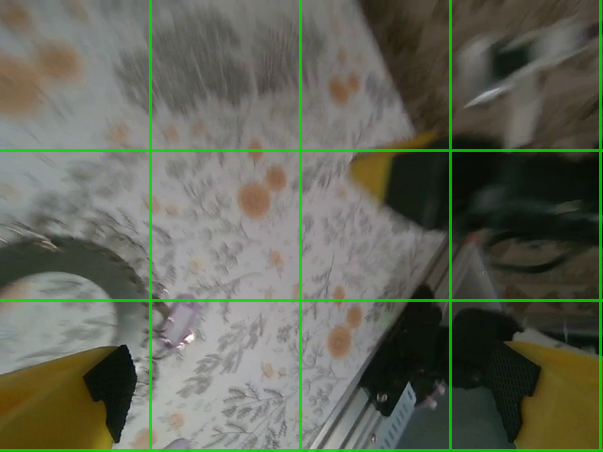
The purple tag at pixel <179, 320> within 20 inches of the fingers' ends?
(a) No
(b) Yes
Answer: b
